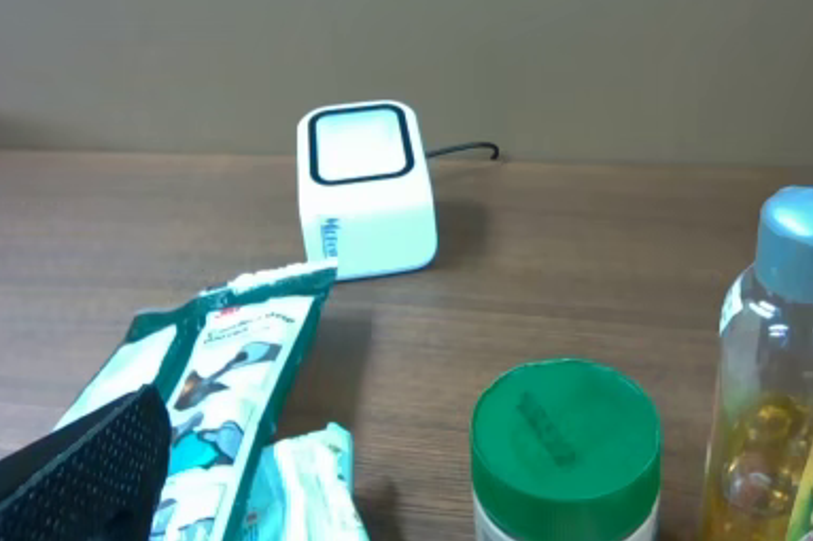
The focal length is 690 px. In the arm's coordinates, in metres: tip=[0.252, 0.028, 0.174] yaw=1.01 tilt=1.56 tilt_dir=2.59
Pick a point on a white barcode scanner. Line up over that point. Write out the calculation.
White barcode scanner: pixel (364, 187)
Where the gripper would land: below the picture
Offset right in the picture ≈ -0.101 m
Offset up in the picture ≈ 0.343 m
Picture right, in the arm's axes = (cos(yaw), sin(yaw)) = (cos(1.01), sin(1.01)) = (0.532, 0.847)
Picture up, in the arm's axes = (-sin(yaw), cos(yaw)) = (-0.847, 0.532)
Move = offset right · picture right + offset up · picture up = -0.101 · (0.532, 0.847) + 0.343 · (-0.847, 0.532) = (-0.344, 0.097) m
Target = tip + move = (0.252, 0.028) + (-0.344, 0.097) = (-0.092, 0.125) m
Length of the move = √((-0.344)² + 0.097²) = 0.357 m
Lined up before the move (within 0.02 m)? 0.357 ≥ 0.02, so no
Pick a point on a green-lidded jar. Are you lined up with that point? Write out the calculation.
Green-lidded jar: pixel (565, 440)
Where the gripper would land: below the picture
Offset right in the picture ≈ 0.016 m
Offset up in the picture ≈ 0.096 m
Picture right, in the arm's axes = (cos(yaw), sin(yaw)) = (cos(1.01), sin(1.01)) = (0.532, 0.847)
Picture up, in the arm's axes = (-sin(yaw), cos(yaw)) = (-0.847, 0.532)
Move = offset right · picture right + offset up · picture up = 0.016 · (0.532, 0.847) + 0.096 · (-0.847, 0.532) = (-0.073, 0.065) m
Target = tip + move = (0.252, 0.028) + (-0.073, 0.065) = (0.179, 0.093) m
Length of the move = √((-0.073)² + 0.065²) = 0.098 m
Lined up (within 0.02 m)? 0.098 ≥ 0.02, so no
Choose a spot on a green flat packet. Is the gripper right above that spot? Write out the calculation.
Green flat packet: pixel (221, 368)
Where the gripper would land: below the picture
Offset right in the picture ≈ -0.143 m
Offset up in the picture ≈ 0.188 m
Picture right, in the arm's axes = (cos(yaw), sin(yaw)) = (cos(1.01), sin(1.01)) = (0.532, 0.847)
Picture up, in the arm's axes = (-sin(yaw), cos(yaw)) = (-0.847, 0.532)
Move = offset right · picture right + offset up · picture up = -0.143 · (0.532, 0.847) + 0.188 · (-0.847, 0.532) = (-0.235, -0.021) m
Target = tip + move = (0.252, 0.028) + (-0.235, -0.021) = (0.017, 0.007) m
Length of the move = √((-0.235)² + (-0.021)²) = 0.236 m
Lined up (within 0.02 m)? 0.236 ≥ 0.02, so no
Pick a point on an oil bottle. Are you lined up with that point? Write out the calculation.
Oil bottle: pixel (788, 368)
Where the gripper would land: below the picture
Offset right in the picture ≈ 0.081 m
Offset up in the picture ≈ 0.087 m
Picture right, in the arm's axes = (cos(yaw), sin(yaw)) = (cos(1.01), sin(1.01)) = (0.532, 0.847)
Picture up, in the arm's axes = (-sin(yaw), cos(yaw)) = (-0.847, 0.532)
Move = offset right · picture right + offset up · picture up = 0.081 · (0.532, 0.847) + 0.087 · (-0.847, 0.532) = (-0.031, 0.115) m
Target = tip + move = (0.252, 0.028) + (-0.031, 0.115) = (0.221, 0.143) m
Length of the move = √((-0.031)² + 0.115²) = 0.119 m
Lined up (within 0.02 m)? 0.119 ≥ 0.02, so no
